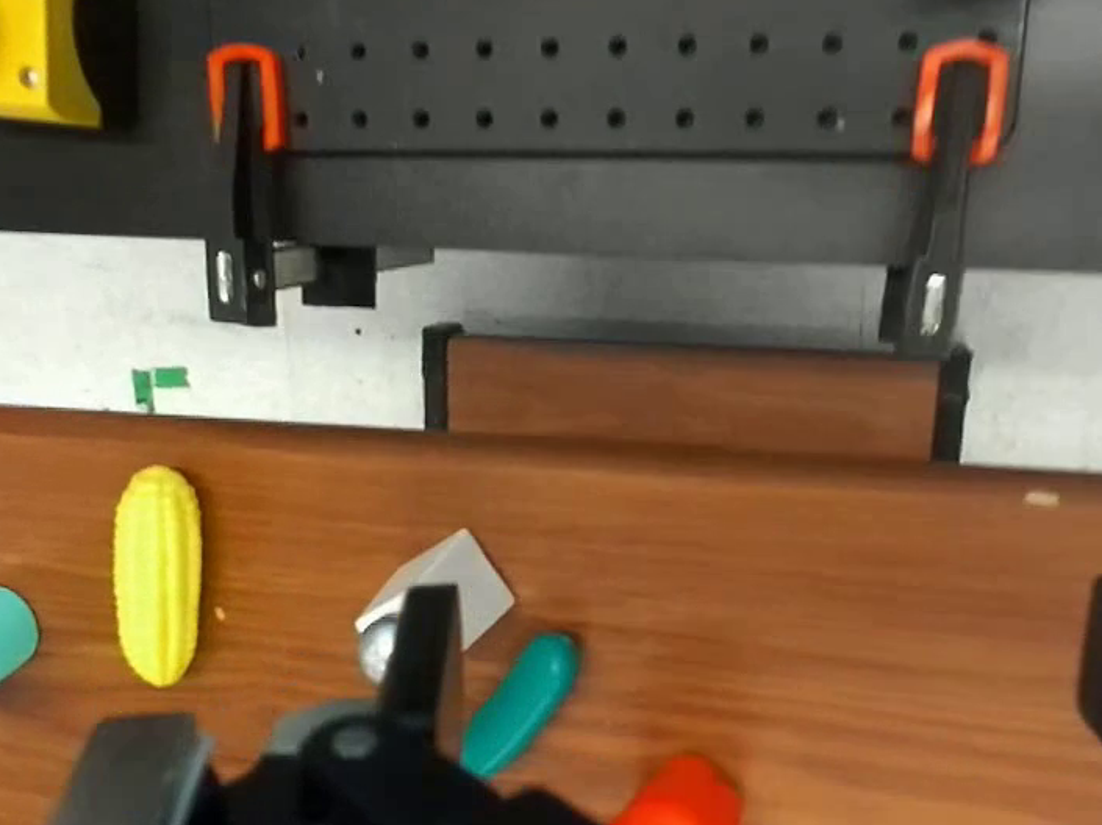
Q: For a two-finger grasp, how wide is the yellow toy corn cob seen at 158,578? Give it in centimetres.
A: approximately 3.6 centimetres
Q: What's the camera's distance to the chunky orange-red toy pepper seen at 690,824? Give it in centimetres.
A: approximately 39.2 centimetres
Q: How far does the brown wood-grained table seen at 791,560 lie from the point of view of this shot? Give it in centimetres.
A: approximately 42.2 centimetres
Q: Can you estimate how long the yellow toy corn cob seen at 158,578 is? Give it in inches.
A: approximately 3.6 inches
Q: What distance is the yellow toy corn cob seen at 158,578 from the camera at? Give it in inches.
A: approximately 18.3 inches
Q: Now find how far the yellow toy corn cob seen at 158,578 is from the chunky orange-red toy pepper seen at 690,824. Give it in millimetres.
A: approximately 234 millimetres
